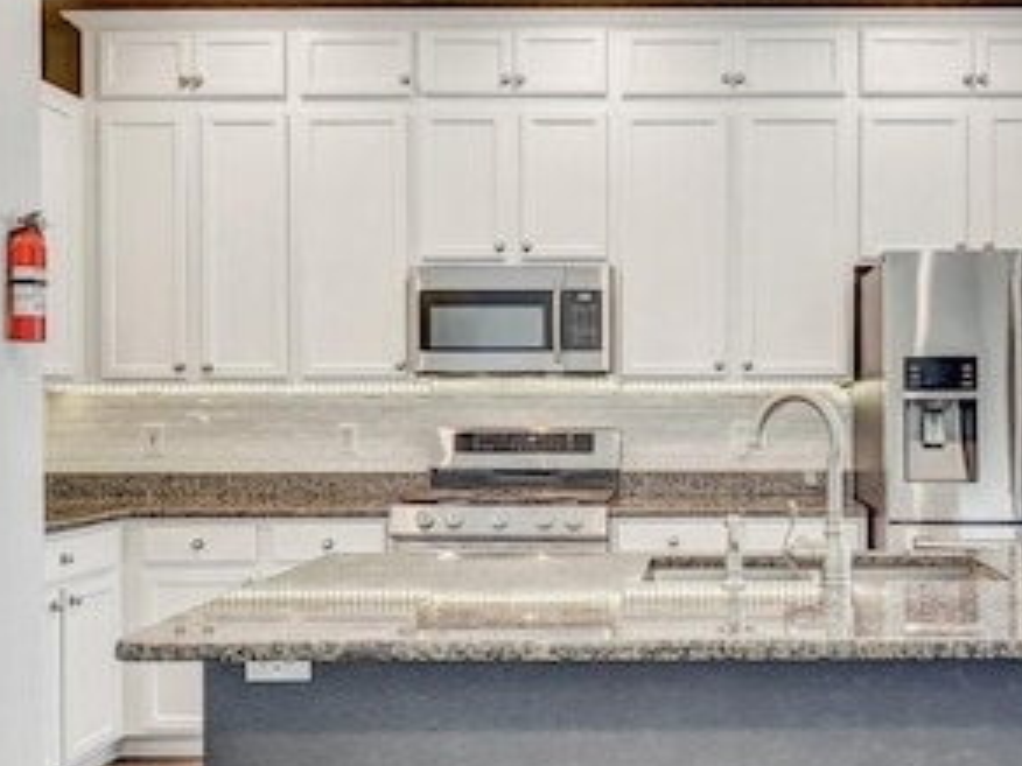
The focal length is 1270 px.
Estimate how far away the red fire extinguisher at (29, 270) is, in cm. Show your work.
Edges: (26, 214), (26, 345)
Physical span ≈ 33.6 cm
Span in the image = 345 - 214 = 131 px
Distance = focal length × physical span / span in the image = 1270 × 33.6 / 131 = 325.7 cm
